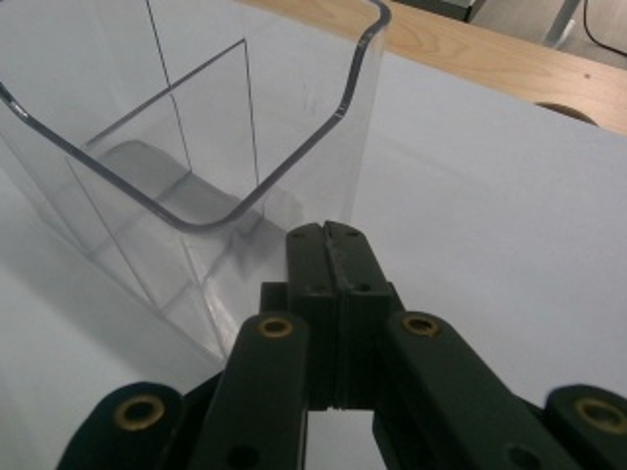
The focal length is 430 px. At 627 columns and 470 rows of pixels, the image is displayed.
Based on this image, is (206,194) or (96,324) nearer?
(96,324)

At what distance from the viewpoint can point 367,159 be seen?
0.20m

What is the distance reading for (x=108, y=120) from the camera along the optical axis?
0.650 ft

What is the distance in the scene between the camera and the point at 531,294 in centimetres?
16.6

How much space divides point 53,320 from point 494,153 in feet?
0.67

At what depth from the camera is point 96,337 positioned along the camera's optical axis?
148 mm

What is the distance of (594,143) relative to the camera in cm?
21.6

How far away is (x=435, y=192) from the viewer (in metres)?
0.19

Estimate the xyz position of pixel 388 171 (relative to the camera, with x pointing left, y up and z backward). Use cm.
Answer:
(-3.5, 3.0, -20.1)

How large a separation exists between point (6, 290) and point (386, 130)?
0.18 m

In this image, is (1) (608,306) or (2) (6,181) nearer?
(1) (608,306)

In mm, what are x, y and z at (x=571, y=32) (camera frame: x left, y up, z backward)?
(-847, 670, -1458)

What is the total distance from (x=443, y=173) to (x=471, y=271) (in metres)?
0.05

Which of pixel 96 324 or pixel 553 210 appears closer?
pixel 96 324

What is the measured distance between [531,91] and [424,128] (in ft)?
0.34

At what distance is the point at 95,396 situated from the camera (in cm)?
13.6

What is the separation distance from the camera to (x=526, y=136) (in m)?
0.22

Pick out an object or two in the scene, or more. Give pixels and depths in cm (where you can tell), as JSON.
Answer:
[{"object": "worktop", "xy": [504, 214], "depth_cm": 18.8}, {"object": "clear divided organizer", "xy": [163, 126]}]
